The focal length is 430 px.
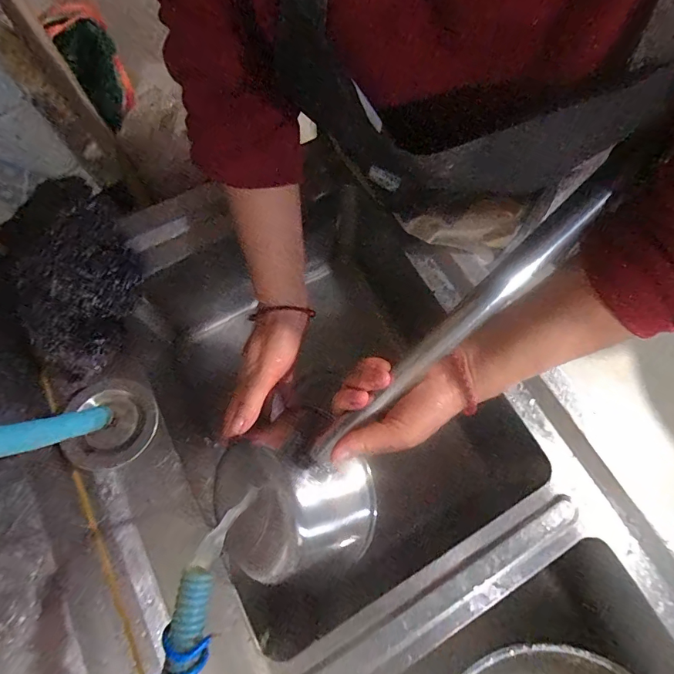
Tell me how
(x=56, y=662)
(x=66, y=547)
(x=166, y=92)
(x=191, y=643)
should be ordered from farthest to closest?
1. (x=166, y=92)
2. (x=66, y=547)
3. (x=56, y=662)
4. (x=191, y=643)

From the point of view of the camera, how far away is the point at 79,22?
2.304 feet

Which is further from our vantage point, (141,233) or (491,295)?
(141,233)

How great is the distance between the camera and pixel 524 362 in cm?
32.4

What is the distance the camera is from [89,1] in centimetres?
70.3

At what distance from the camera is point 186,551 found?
0.409 metres

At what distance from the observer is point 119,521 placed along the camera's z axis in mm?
408

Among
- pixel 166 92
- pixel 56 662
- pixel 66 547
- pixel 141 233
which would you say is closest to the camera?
pixel 56 662

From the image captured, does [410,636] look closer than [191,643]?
No

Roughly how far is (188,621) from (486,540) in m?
0.279

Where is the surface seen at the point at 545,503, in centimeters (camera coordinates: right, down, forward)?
(20.0, 15.8, 40.6)

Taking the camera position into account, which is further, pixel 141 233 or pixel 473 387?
pixel 141 233

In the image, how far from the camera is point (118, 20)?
0.748 metres

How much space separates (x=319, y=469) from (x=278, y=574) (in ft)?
0.299

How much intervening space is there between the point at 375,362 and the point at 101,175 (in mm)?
469

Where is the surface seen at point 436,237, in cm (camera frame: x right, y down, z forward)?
(11.8, -11.6, 49.1)

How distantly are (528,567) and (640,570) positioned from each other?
10.5 centimetres

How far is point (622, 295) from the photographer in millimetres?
285

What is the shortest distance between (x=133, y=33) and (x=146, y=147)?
193 mm

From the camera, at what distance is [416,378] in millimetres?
338

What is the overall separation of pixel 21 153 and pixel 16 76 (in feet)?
0.337

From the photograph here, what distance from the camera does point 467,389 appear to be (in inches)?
13.23

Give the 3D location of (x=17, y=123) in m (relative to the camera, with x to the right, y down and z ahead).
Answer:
(-0.352, -0.237, 0.486)
